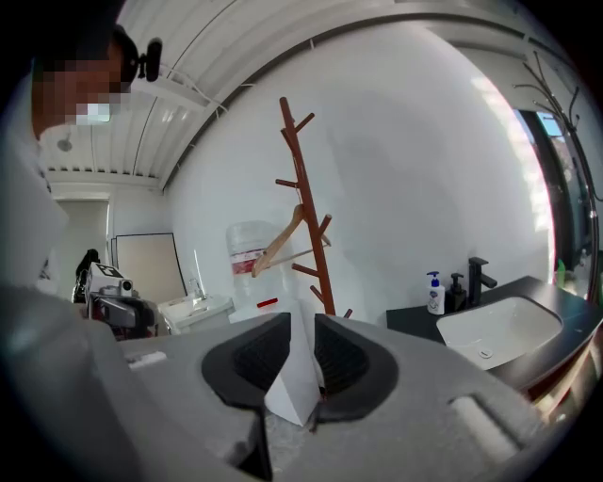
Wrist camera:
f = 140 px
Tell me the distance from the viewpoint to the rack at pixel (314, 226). The camera is 40.3 centimetres from the rack at pixel (314, 226).
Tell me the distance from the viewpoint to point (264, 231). The camera is 70.1 centimetres from point (264, 231).
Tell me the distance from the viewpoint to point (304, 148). The camera is 68.1 centimetres from point (304, 148).
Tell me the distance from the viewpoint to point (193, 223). The camera is 135.7 centimetres from point (193, 223).
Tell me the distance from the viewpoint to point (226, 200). The camera is 102.0 centimetres from point (226, 200).
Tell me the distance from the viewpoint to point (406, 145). The camera is 45.8 centimetres from point (406, 145).
